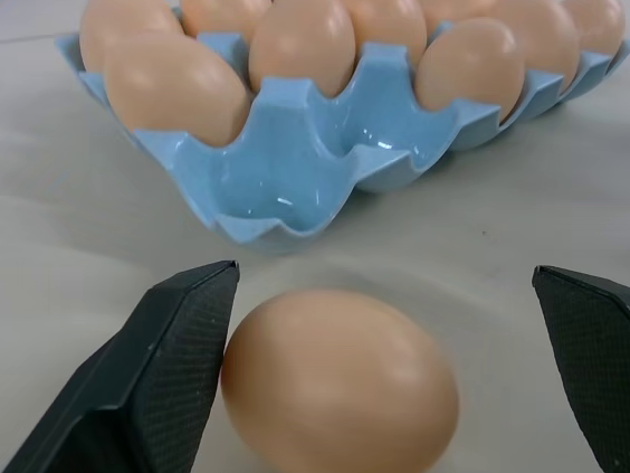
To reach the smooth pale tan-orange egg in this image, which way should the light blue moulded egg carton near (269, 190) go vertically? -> Down
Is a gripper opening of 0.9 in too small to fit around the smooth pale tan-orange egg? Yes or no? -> Yes
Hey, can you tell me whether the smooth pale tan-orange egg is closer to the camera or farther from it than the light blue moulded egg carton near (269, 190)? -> Closer
